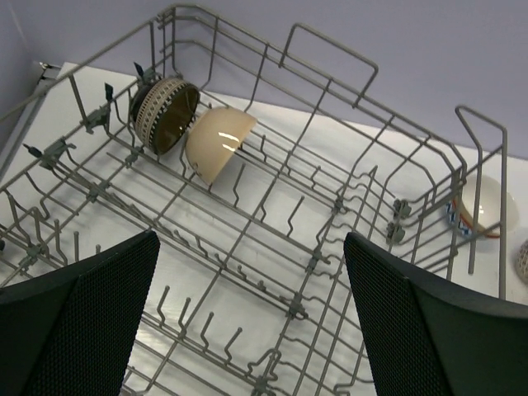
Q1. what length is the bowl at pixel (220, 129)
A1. 97 mm

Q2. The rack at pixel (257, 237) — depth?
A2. 469 mm

